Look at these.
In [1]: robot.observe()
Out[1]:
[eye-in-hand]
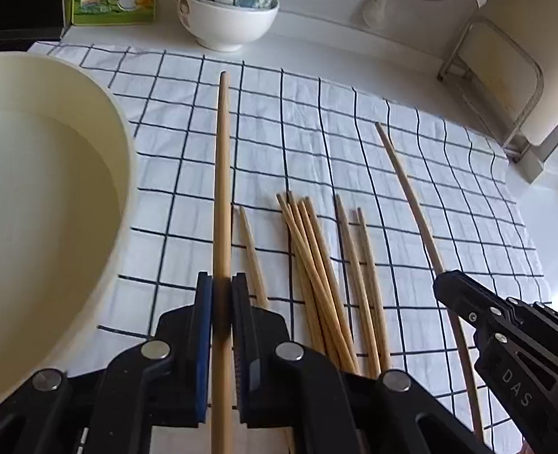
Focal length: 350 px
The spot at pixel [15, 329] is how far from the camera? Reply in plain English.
From the look of it, the spot at pixel [15, 329] is 15.1 centimetres from the camera.
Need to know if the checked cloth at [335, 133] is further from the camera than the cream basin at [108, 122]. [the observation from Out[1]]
yes
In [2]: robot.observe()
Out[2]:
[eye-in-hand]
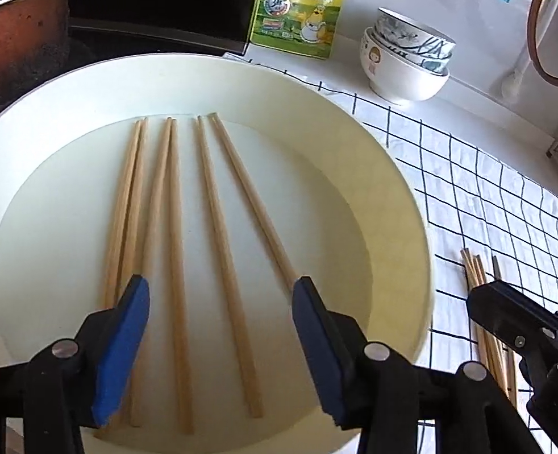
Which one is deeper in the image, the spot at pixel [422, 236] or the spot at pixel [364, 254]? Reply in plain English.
Of the spot at pixel [364, 254] and the spot at pixel [422, 236], the more distant from the viewpoint is the spot at pixel [364, 254].
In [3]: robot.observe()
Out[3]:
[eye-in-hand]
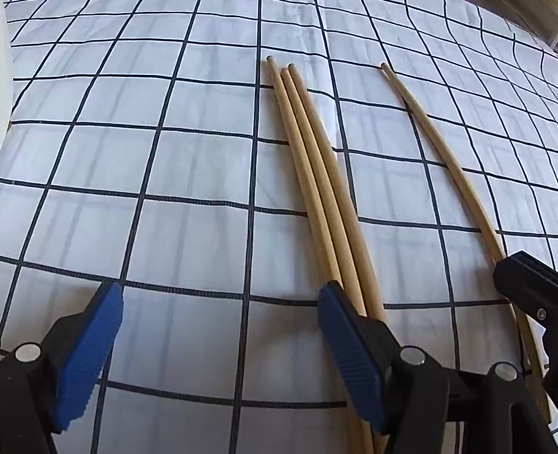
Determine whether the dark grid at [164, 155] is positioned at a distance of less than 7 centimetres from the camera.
no
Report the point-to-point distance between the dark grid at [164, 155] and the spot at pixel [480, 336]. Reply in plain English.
In the real scene, the dark grid at [164, 155] and the spot at pixel [480, 336] are separated by 17.1 centimetres, point to point.
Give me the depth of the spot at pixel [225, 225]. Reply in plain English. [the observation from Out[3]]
The distance from the camera to the spot at pixel [225, 225] comes out to 14.0 centimetres.
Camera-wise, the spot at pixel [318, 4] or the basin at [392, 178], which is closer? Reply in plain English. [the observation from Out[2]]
When the spot at pixel [318, 4] and the basin at [392, 178] are compared by distance to the camera, the closer is the basin at [392, 178].
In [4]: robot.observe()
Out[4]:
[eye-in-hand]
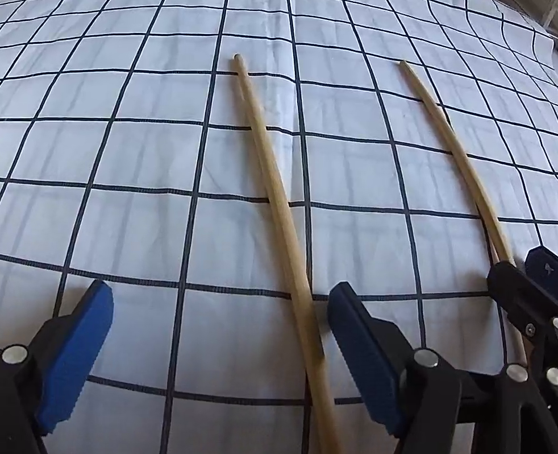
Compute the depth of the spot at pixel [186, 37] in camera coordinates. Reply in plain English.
From the look of it, the spot at pixel [186, 37] is 18.7 centimetres from the camera.
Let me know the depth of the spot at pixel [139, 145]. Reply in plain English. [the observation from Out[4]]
The distance between the lens and the spot at pixel [139, 145] is 14.6 centimetres.
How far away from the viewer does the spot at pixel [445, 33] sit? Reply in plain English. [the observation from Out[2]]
The spot at pixel [445, 33] appears at a camera distance of 46.2 centimetres.
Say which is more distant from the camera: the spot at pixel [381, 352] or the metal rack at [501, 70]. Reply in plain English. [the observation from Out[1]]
Of the spot at pixel [381, 352] and the metal rack at [501, 70], the one farther from the camera is the metal rack at [501, 70].
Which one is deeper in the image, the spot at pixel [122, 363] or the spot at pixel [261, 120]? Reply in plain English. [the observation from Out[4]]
Measured from the camera, the farther of the spot at pixel [261, 120] and the spot at pixel [122, 363] is the spot at pixel [261, 120].
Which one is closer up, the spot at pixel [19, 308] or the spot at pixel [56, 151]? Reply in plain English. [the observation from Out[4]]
Weighing the spot at pixel [19, 308] against the spot at pixel [56, 151] for camera distance, the nearer is the spot at pixel [19, 308].
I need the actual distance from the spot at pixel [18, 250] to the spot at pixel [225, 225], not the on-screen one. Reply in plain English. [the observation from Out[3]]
Measured in 3D, the distance from the spot at pixel [18, 250] to the spot at pixel [225, 225] is 9.1 centimetres.
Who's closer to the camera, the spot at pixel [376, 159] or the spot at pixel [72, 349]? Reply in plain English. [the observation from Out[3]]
Of the spot at pixel [376, 159] and the spot at pixel [72, 349], nearest the camera position is the spot at pixel [72, 349].
